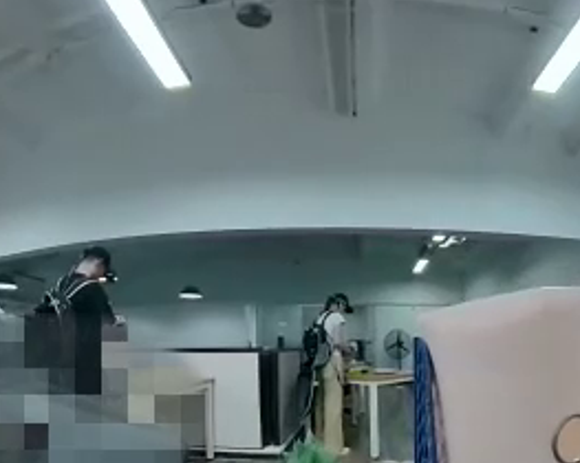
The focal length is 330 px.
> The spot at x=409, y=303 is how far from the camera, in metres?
~4.98 m
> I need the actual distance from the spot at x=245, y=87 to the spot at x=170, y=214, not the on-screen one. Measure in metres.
~1.44 m
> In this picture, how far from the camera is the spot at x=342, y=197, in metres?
~3.19 m
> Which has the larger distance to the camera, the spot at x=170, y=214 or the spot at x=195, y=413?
the spot at x=170, y=214
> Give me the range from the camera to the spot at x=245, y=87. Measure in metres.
~3.51 m
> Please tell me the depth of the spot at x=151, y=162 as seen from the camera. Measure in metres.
~3.75 m
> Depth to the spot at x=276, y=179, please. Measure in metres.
~3.39 m
